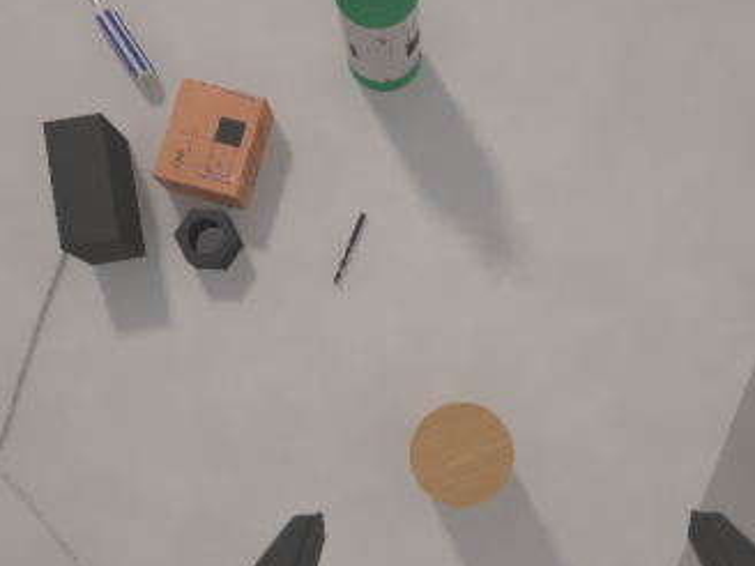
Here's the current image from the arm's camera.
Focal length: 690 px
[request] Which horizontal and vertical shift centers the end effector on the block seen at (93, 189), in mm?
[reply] 252 mm left, then 20 mm up.
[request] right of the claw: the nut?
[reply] No.
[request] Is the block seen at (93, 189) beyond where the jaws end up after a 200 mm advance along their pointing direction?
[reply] Yes.
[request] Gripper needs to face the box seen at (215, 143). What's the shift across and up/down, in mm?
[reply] 179 mm left, then 46 mm up.
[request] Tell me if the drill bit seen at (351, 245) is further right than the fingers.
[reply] No.
